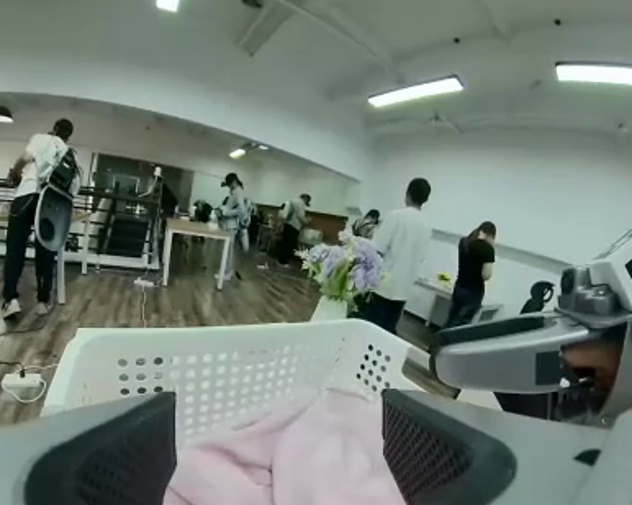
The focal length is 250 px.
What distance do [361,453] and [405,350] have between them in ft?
0.446

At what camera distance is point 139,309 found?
1.903 meters

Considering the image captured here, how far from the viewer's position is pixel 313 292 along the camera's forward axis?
13.420ft

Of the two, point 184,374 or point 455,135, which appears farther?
point 455,135

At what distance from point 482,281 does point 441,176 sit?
7.511 ft

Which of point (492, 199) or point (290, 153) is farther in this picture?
point (290, 153)

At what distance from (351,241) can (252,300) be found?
9.159 ft

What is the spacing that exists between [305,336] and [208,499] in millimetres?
196

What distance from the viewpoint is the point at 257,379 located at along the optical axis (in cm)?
24.6

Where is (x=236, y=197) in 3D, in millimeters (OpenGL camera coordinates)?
(-1150, 822, -3469)

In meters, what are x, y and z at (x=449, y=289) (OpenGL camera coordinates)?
(1.574, -0.410, -2.747)

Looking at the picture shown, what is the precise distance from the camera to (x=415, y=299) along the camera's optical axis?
13.254ft

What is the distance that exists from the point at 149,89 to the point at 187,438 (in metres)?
3.774

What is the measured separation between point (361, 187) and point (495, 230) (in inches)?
122.25

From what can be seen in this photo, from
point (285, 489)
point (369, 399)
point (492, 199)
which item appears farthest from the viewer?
point (492, 199)

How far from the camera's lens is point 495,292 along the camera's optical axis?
2984 millimetres

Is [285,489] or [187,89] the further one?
[187,89]

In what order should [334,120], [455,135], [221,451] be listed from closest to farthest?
[221,451]
[455,135]
[334,120]

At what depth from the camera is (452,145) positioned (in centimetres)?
354.8

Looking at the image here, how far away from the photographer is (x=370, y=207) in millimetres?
4709

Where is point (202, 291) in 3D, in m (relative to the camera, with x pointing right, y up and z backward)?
(-1.418, -0.473, -2.845)

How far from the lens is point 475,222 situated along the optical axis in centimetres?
326.2

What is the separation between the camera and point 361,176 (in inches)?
188.58
